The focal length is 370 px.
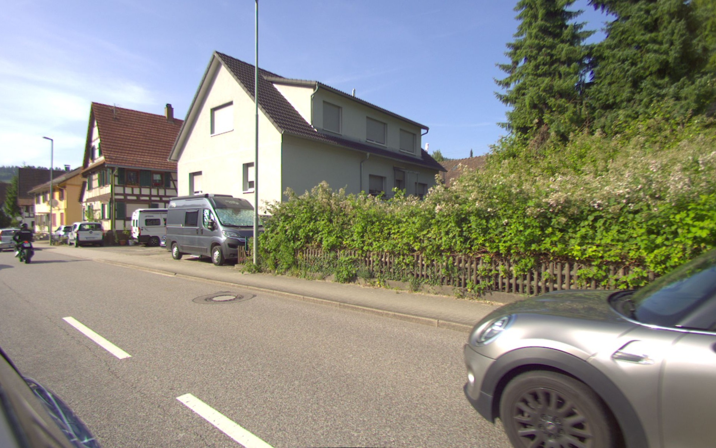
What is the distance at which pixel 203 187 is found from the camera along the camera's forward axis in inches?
731

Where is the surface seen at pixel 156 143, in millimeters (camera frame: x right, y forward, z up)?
(-16708, 31643, 6578)

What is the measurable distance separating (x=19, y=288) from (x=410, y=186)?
17960mm

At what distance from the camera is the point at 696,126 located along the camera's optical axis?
10.6 m

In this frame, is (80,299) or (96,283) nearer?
(80,299)

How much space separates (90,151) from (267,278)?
31.0 metres

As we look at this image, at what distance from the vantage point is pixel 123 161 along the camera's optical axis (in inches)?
1107

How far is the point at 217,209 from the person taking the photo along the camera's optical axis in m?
13.4

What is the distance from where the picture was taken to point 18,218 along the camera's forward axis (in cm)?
6114

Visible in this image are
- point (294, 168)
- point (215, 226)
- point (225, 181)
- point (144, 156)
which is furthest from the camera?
point (144, 156)

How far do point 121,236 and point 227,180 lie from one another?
15977mm

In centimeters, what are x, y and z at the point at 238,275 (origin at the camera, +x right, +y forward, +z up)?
(-324, 1057, -146)

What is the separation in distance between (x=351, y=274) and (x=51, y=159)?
31862 mm

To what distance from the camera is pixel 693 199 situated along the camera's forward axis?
4.90m

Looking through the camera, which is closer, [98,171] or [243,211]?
[243,211]

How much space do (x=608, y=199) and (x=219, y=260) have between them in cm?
1094

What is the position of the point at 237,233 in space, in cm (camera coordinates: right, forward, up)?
(-392, 1271, -35)

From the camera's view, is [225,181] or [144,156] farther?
[144,156]

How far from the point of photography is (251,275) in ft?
34.9

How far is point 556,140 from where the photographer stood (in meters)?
12.9

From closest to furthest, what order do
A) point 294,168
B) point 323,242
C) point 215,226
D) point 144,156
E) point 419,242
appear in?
point 419,242 → point 323,242 → point 215,226 → point 294,168 → point 144,156

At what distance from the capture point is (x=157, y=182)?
1365 inches

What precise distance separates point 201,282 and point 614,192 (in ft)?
30.8
